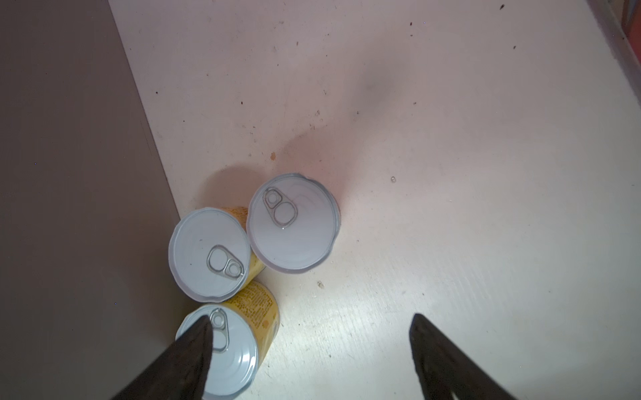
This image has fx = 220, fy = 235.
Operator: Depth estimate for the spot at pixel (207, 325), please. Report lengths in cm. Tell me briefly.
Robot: Somewhere near 9.1cm.
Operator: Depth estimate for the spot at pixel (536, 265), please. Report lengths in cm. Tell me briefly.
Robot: Somewhere near 20.2cm.
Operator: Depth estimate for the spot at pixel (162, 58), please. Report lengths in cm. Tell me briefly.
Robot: Somewhere near 26.9cm.
